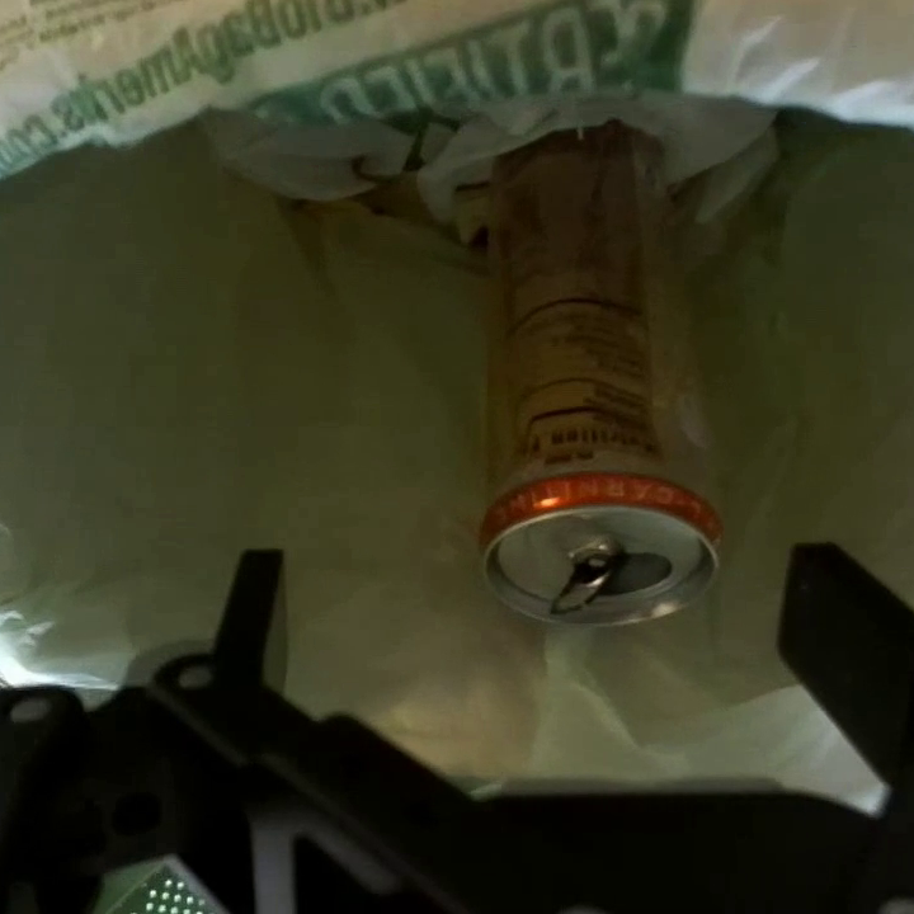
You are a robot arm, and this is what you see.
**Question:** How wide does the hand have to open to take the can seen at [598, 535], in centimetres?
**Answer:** Approximately 5 cm.

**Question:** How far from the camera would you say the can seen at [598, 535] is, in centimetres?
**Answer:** About 21 cm.

